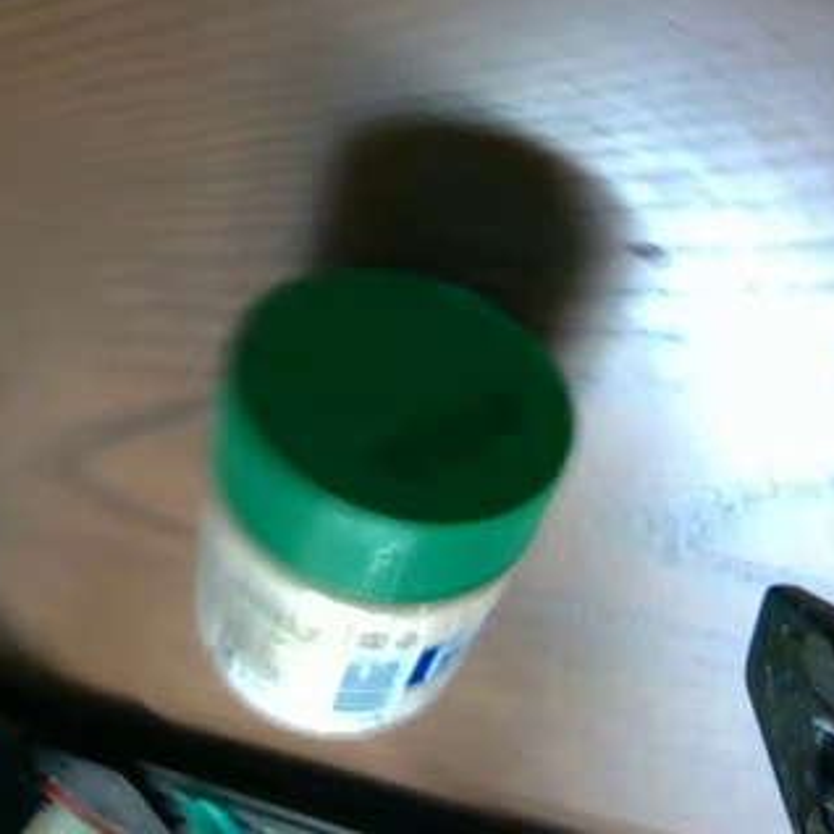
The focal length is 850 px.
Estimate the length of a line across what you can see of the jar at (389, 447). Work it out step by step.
Real size: about 8.8 cm
Opposite edges: (332, 734), (423, 279)
Size in pixels = sqrt((423 - 332)^2 + (734 - 279)^2) = 464 px
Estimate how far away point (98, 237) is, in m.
0.22
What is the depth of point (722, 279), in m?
0.15
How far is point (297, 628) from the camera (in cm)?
14.6
